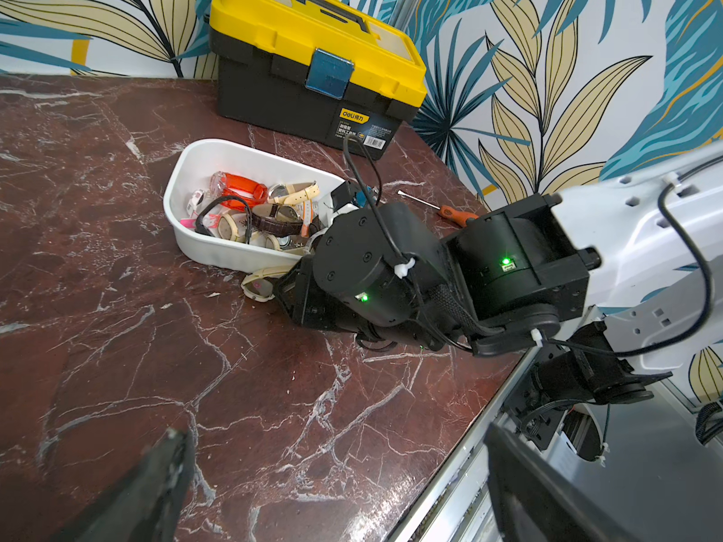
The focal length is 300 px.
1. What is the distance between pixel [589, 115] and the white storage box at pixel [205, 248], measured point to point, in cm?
The vector from pixel [589, 115] to the white storage box at pixel [205, 248] has a length of 71.4 cm.
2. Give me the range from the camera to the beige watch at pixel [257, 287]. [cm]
The scene depth at the beige watch at pixel [257, 287] is 36.9 cm.
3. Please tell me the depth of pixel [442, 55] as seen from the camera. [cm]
Pixel [442, 55] appears at a camera distance of 75.6 cm.
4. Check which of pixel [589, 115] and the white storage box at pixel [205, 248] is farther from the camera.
In this photo, of pixel [589, 115] and the white storage box at pixel [205, 248], the more distant one is pixel [589, 115].
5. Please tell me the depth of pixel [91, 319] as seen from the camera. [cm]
The z-distance from the camera to pixel [91, 319] is 27.9 cm.
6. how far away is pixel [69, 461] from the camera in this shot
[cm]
The distance between the lens and pixel [69, 461] is 22.5 cm.
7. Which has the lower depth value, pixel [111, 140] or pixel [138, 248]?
Of pixel [111, 140] and pixel [138, 248], the shallower in depth is pixel [138, 248].
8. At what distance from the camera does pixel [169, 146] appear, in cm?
The scene depth at pixel [169, 146] is 43.3 cm.
